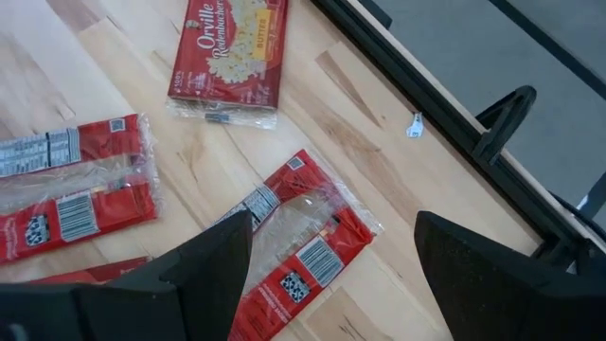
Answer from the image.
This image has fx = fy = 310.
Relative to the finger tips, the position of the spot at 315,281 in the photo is lower.
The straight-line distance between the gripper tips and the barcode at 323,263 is 16.8 cm.
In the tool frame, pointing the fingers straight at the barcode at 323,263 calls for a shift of 0.4 cm to the right and 11.1 cm down.
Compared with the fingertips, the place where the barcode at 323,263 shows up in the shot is lower.
